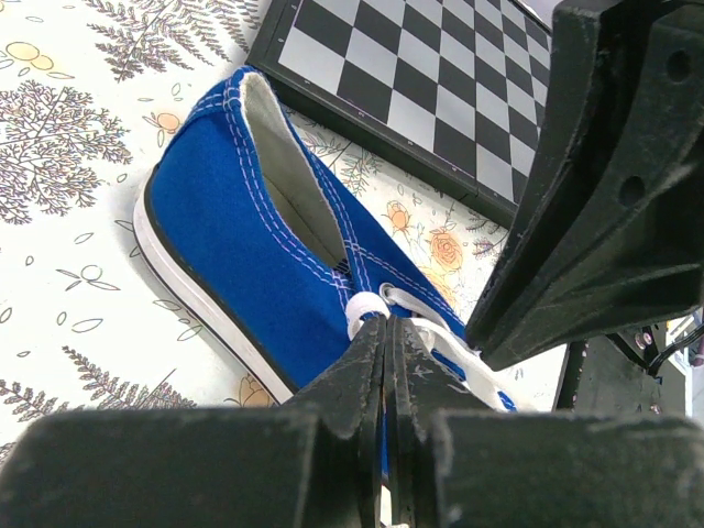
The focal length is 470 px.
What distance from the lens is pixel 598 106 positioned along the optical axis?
144 mm

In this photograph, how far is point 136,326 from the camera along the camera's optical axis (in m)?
0.189

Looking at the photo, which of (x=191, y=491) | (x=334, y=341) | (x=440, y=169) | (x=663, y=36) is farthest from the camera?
(x=440, y=169)

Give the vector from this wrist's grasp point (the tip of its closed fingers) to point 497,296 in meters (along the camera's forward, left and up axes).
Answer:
(0.022, -0.041, 0.008)

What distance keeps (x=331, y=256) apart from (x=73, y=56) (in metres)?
0.152

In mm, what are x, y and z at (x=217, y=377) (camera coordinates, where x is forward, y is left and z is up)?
(196, 54, -46)

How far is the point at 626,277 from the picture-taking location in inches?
5.87

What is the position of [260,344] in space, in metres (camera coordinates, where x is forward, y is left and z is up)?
(0.182, 0.034, -0.030)

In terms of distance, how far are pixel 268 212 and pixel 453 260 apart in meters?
0.159

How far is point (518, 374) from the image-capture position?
0.936ft

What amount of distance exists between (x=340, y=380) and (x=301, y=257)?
0.271 feet

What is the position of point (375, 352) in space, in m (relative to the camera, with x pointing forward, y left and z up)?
(0.108, -0.006, -0.020)

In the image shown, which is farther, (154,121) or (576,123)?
(154,121)

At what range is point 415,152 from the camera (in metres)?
0.288

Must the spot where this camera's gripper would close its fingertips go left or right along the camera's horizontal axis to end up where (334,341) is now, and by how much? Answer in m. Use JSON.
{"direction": "left", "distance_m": 0.019}

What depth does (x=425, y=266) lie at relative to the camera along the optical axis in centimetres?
28.3

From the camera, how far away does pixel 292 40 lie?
0.277 metres

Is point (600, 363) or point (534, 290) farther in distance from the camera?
point (600, 363)

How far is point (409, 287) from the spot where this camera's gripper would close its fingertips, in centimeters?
4.8

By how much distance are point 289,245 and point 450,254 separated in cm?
15.5

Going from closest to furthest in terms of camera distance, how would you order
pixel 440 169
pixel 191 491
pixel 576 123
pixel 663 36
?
pixel 191 491 → pixel 663 36 → pixel 576 123 → pixel 440 169

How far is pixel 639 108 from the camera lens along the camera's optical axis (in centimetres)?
11.9

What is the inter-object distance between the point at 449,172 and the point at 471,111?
0.077 meters

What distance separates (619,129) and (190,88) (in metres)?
0.205

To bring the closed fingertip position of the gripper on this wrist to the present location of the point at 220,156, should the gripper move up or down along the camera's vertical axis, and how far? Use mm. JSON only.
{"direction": "up", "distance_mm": 57}

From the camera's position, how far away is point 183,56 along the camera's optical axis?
25.8cm
